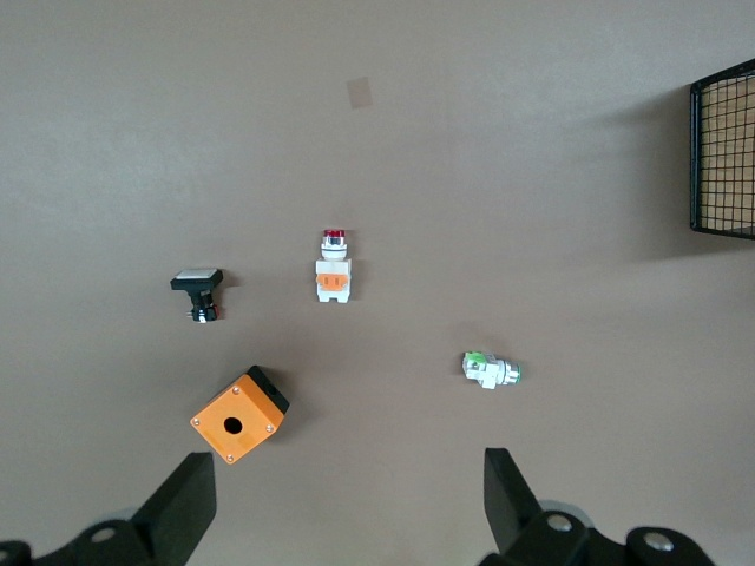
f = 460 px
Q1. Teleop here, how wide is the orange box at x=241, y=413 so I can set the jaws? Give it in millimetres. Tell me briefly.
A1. 97 millimeters or so.

